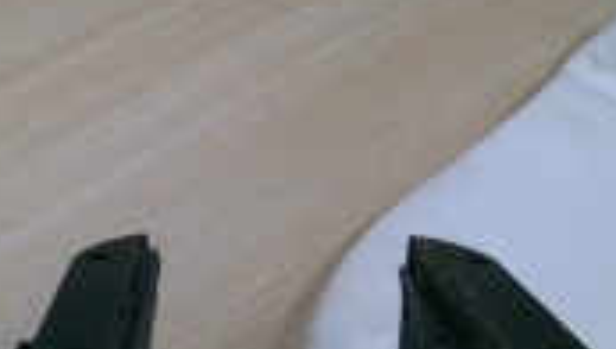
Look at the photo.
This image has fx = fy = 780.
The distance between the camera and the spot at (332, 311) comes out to 0.143 m.
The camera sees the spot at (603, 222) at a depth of 0.184 m.
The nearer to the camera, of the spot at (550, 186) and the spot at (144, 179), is the spot at (144, 179).
